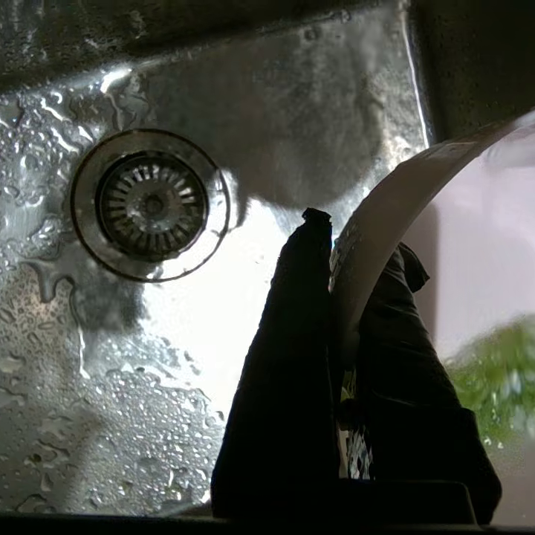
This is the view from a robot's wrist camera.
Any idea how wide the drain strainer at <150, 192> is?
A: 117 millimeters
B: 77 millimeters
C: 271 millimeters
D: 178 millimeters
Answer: A
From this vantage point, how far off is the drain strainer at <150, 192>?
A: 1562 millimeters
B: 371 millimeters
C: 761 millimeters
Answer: B
